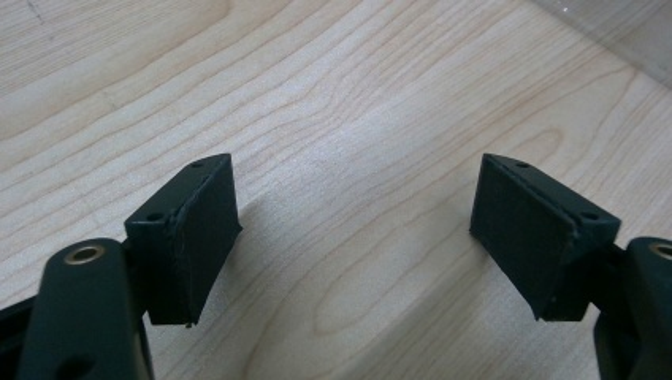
the spot at <130, 125> camera range ... 12.2 cm.
the spot at <628, 273> camera range ... 6.1 cm.
the spot at <308, 314> camera range ... 9.8 cm.
the spot at <577, 86> camera range ... 13.5 cm.
